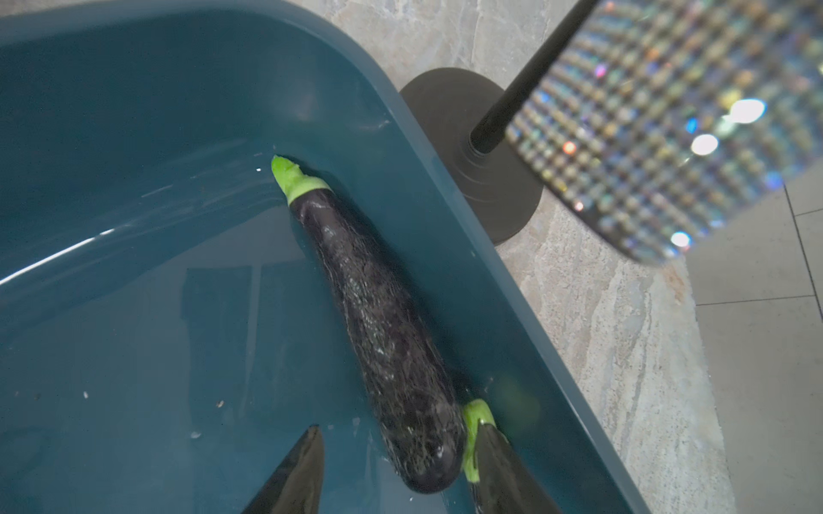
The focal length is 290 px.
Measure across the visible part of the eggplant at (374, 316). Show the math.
Real size: about 3.2 cm
Edge pixels: (346, 328), (413, 301)
Size in pixels = sqrt((413 - 346)^2 + (328 - 301)^2) = 72 px
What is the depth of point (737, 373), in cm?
22.4
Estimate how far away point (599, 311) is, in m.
0.214
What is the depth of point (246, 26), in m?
0.098
